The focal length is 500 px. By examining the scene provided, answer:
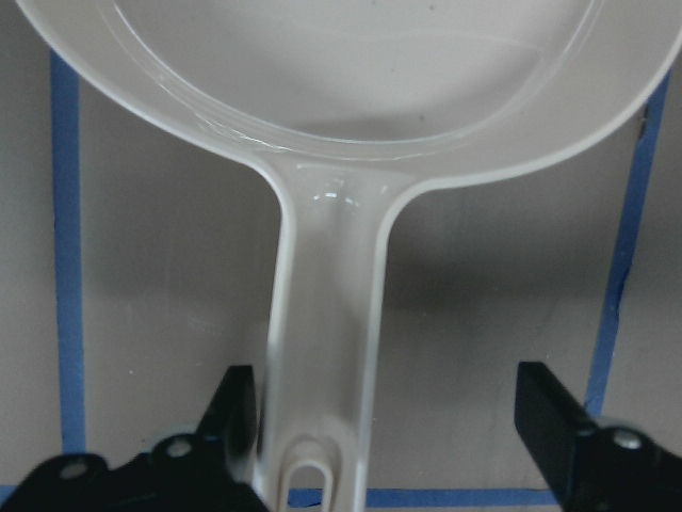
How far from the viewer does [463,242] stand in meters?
0.218

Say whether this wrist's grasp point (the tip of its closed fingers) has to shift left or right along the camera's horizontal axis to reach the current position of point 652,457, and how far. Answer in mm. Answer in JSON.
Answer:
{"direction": "right", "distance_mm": 47}

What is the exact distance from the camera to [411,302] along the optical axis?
0.221 meters

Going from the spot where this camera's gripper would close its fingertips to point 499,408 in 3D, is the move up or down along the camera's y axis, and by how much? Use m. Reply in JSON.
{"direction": "down", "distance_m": 0.034}

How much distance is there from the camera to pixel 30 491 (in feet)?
0.288

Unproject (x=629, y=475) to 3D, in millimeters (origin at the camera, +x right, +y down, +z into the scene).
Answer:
(46, 37, 82)

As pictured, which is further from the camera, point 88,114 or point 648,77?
point 88,114

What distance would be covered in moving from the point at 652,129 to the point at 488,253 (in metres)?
0.089

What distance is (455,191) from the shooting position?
214mm

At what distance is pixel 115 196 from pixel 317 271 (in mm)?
95

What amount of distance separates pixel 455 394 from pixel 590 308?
2.91 inches

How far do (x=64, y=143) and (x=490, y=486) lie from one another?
24.4 centimetres

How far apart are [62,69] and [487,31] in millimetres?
165

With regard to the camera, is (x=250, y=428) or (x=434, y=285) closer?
(x=250, y=428)

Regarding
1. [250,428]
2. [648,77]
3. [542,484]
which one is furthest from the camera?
[542,484]

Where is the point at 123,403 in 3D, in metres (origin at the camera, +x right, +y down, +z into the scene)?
(-0.099, 0.065, 0.216)

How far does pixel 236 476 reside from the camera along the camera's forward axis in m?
0.083

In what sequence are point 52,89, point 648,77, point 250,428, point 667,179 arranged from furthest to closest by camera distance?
point 667,179 → point 52,89 → point 648,77 → point 250,428

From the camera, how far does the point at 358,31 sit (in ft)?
0.632

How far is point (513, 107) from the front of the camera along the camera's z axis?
0.663 feet

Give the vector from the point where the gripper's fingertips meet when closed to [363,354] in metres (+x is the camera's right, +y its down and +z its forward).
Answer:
(-0.007, -0.005, 0.010)

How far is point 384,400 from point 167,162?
0.457 feet

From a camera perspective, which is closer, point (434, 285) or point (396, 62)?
point (396, 62)

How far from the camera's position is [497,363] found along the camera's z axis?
0.756ft

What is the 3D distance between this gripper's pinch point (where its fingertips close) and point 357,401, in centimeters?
1.7

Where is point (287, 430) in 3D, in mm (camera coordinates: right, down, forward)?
(-20, 56, 160)

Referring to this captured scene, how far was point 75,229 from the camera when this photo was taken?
20.0 centimetres
